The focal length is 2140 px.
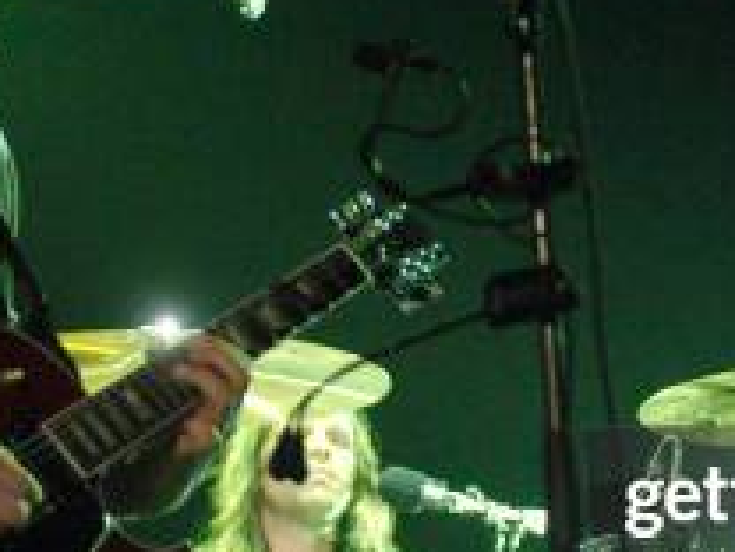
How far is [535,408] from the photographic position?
26.7ft

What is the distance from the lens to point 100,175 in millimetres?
7890

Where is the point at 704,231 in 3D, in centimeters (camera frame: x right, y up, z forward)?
(130, 17, 820)

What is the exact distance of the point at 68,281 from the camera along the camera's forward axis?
25.7 feet

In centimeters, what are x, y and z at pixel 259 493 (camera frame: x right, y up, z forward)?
(-37, -75, 733)

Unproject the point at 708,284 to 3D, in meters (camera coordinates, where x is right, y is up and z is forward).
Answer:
(1.31, -0.03, 8.21)

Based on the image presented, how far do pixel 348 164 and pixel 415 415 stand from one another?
3.29ft

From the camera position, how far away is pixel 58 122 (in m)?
7.85

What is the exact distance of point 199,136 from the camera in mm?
7955

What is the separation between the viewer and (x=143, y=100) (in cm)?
792

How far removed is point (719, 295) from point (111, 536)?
5.69m

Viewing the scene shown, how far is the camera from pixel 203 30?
7.90 meters

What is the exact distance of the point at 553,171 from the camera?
109 inches

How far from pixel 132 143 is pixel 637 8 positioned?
6.47 ft

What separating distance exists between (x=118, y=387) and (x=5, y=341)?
0.59 ft

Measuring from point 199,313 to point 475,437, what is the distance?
1.18 m

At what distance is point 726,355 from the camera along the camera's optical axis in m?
8.22
